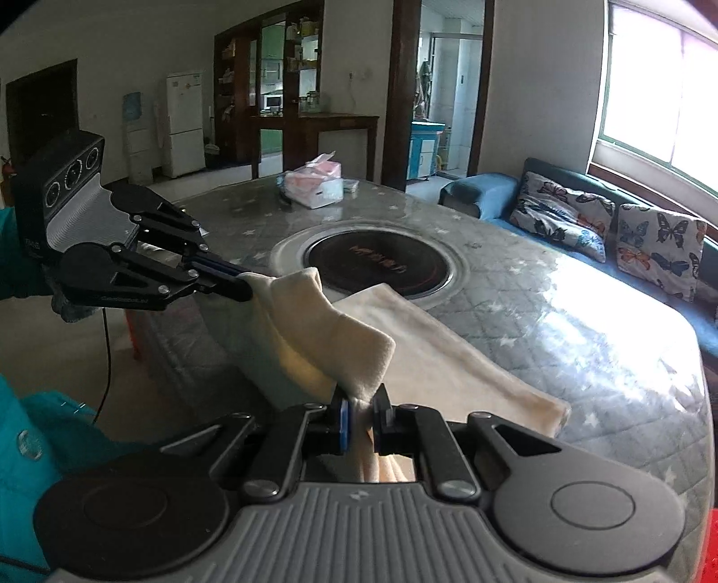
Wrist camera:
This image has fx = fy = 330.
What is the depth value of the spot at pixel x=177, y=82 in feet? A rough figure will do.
10 ft

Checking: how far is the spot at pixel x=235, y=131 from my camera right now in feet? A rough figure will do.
12 ft

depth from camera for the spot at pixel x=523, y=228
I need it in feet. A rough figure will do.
5 ft

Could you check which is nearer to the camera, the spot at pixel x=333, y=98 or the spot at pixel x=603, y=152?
the spot at pixel x=603, y=152

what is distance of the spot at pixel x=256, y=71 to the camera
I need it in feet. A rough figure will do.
11 ft

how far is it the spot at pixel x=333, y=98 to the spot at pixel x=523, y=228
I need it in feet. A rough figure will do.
7 ft

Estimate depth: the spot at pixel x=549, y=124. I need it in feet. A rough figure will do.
5 ft

